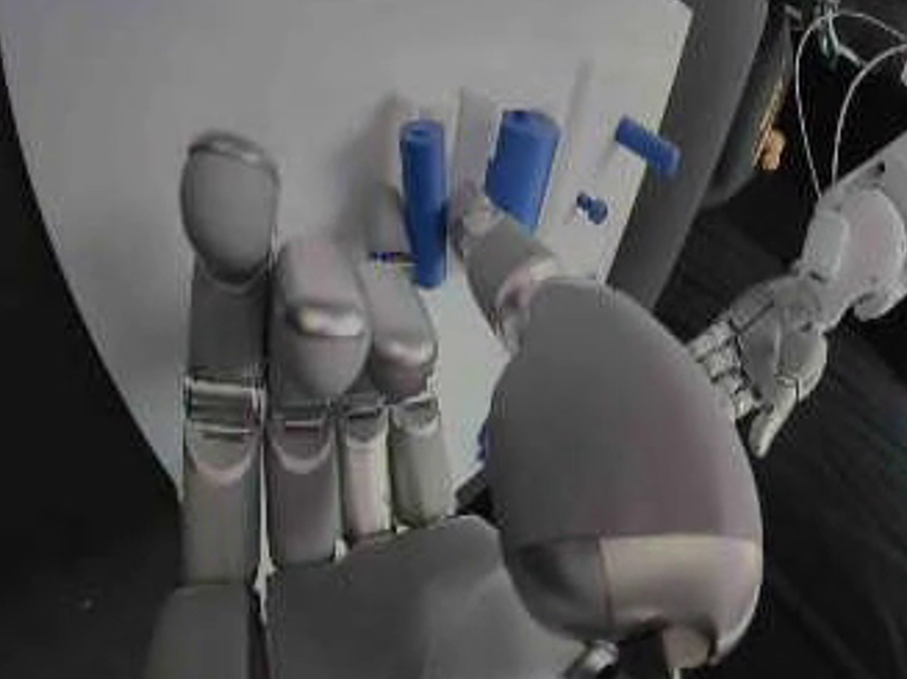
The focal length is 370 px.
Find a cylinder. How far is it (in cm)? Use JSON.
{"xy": [520, 162], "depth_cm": 13.8}
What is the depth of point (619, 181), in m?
0.278
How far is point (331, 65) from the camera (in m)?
0.101
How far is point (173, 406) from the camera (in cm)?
11.5
